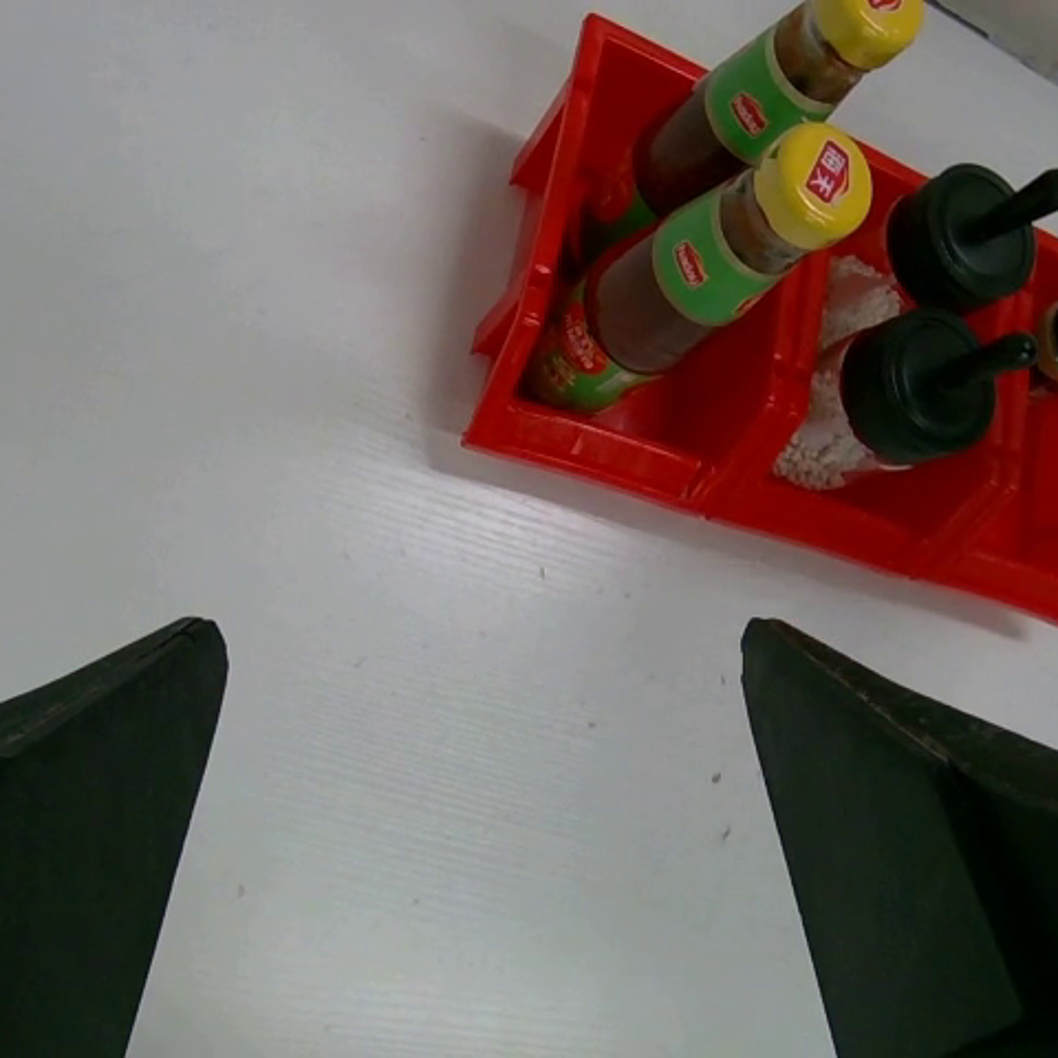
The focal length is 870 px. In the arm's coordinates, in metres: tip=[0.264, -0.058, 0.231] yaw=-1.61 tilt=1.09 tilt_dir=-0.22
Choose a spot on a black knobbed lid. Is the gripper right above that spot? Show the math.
Black knobbed lid: pixel (957, 232)
Going straight down, the gripper lands at: (321, 669)
Error right in the picture ~ 0.246 m
Error up in the picture ~ 0.182 m
Picture right, in the arm's axes = (cos(yaw), sin(yaw)) = (cos(-1.61), sin(-1.61)) = (-0.039, -0.999)
Picture up, in the arm's axes = (-sin(yaw), cos(yaw)) = (0.999, -0.039)
Move = error right * picture right + error up * picture up = 0.246 * (-0.039, -0.999) + 0.182 * (0.999, -0.039) = (0.172, -0.253) m
Goal = tip + move = (0.264, -0.058) + (0.172, -0.253) = (0.436, -0.311) m
Length of the move = sqrt(0.172**2 + (-0.253)**2) = 0.306 m
Lined up (within 0.02 m)? 0.306 >= 0.02, so no
